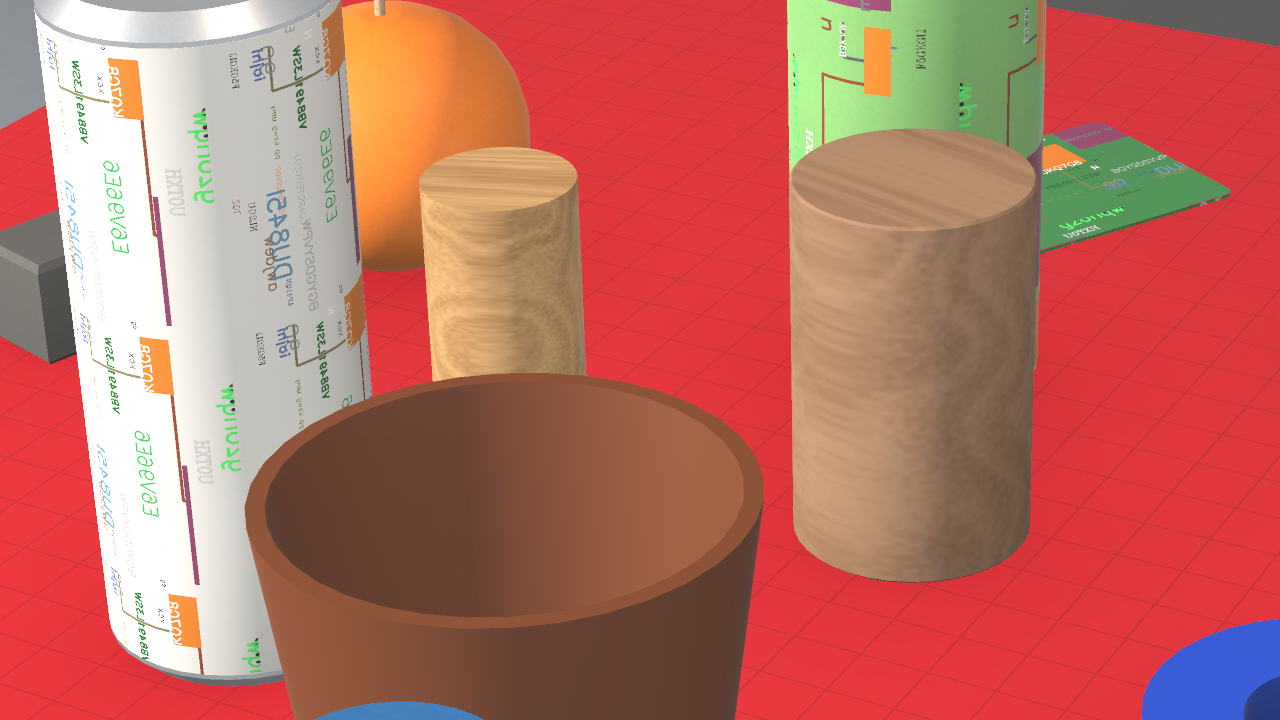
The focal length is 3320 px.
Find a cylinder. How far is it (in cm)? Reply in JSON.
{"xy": [912, 352], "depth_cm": 62.0}
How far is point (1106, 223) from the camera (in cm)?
78.6
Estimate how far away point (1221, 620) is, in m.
0.628
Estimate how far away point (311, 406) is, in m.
0.595
